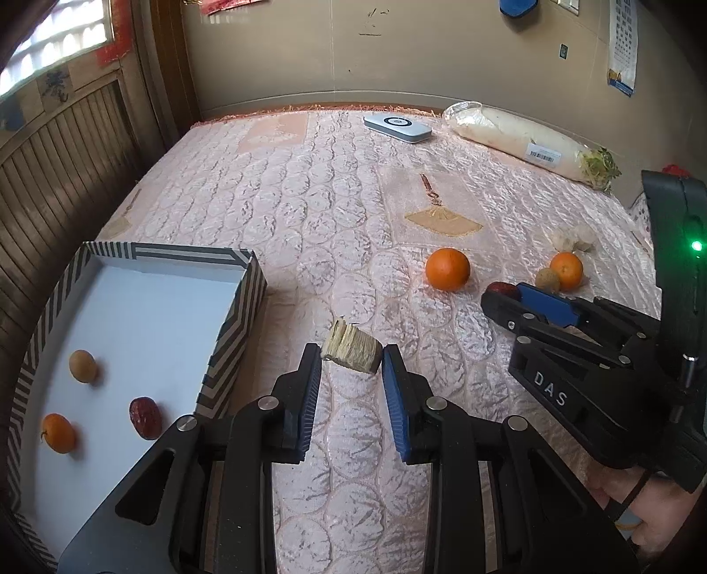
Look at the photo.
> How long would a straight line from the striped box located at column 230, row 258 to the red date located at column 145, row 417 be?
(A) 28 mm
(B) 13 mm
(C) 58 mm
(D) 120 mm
(D)
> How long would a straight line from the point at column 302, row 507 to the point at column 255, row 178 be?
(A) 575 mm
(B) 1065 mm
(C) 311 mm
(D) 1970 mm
(C)
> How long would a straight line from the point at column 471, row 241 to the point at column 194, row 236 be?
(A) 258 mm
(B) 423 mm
(A)
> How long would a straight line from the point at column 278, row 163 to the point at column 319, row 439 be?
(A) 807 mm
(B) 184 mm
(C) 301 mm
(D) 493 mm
(C)
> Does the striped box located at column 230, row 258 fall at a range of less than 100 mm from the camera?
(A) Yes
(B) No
(B)
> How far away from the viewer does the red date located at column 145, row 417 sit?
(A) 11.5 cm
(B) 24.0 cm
(A)
